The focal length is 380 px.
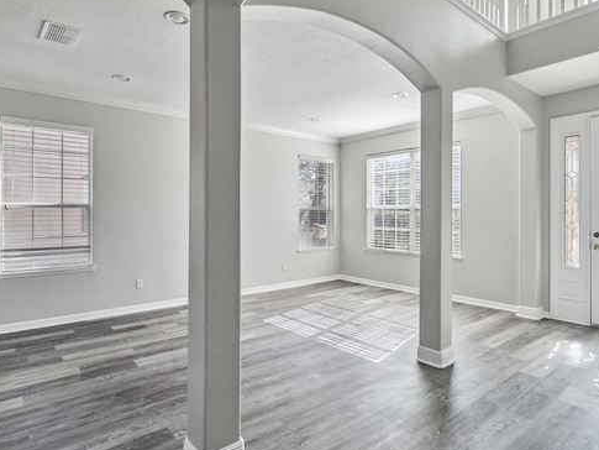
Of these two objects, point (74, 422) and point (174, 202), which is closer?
point (74, 422)

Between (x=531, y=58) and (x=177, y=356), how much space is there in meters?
4.50

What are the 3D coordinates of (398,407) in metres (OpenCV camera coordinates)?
(0.67, 1.23, 2.54)

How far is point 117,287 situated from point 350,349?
10.3 feet

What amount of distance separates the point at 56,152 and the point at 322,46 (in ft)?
11.0

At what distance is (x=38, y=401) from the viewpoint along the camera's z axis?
2726 mm

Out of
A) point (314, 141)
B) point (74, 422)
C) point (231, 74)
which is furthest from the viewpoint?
point (314, 141)

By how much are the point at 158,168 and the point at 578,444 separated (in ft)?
16.9

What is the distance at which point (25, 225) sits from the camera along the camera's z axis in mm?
4420

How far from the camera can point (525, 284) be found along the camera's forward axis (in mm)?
4707

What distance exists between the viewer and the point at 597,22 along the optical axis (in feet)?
11.2

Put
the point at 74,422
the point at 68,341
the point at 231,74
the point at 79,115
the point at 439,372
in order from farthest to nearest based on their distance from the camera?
the point at 79,115 → the point at 68,341 → the point at 439,372 → the point at 74,422 → the point at 231,74

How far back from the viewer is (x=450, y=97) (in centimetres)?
330

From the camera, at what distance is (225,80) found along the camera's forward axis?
1.90 m

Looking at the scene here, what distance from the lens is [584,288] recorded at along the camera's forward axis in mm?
4305

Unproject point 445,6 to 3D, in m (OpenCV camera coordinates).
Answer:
(1.27, -1.89, 3.35)

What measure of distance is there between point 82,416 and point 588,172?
209 inches

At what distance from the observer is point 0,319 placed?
14.0ft

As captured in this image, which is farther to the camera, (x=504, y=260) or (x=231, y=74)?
(x=504, y=260)

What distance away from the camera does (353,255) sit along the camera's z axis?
735 centimetres

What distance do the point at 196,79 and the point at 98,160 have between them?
140 inches

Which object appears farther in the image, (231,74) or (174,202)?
(174,202)

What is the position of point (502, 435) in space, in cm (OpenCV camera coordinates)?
(119, 124, 218)
